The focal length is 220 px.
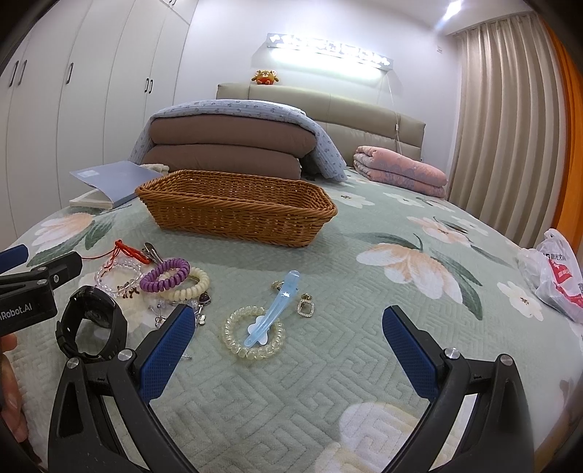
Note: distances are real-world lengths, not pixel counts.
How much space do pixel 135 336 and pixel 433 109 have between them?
2.603 meters

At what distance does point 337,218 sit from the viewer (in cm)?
45.2

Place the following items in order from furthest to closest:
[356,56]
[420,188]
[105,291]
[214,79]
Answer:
[214,79] > [356,56] > [420,188] > [105,291]

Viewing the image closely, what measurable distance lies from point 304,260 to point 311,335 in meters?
0.123

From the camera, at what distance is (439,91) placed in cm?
152.4

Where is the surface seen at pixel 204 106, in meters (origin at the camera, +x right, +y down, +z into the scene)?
(-0.303, -0.483, 0.641)

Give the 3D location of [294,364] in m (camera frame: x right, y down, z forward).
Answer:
(0.003, 0.088, 0.145)

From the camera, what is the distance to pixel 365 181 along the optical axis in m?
1.192

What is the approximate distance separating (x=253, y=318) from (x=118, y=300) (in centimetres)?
13.2

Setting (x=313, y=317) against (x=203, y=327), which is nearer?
(x=203, y=327)

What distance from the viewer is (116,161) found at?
112.2cm

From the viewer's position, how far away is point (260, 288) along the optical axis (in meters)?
0.220

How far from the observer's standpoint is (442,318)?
0.665 ft

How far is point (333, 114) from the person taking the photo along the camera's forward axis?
5.238ft

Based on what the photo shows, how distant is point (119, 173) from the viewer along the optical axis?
1.415 feet

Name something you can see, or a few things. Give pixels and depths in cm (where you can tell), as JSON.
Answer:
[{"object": "pink blanket", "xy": [401, 171], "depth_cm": 122.8}, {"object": "square earring", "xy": [304, 307], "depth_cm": 20.2}, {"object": "wicker basket", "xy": [237, 211], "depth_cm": 26.7}, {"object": "black watch", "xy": [91, 324]}, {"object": "plastic bag", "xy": [554, 277]}, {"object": "clear coil tie", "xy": [253, 337]}]

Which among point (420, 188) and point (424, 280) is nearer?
point (424, 280)

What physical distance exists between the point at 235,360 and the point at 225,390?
0.086 ft
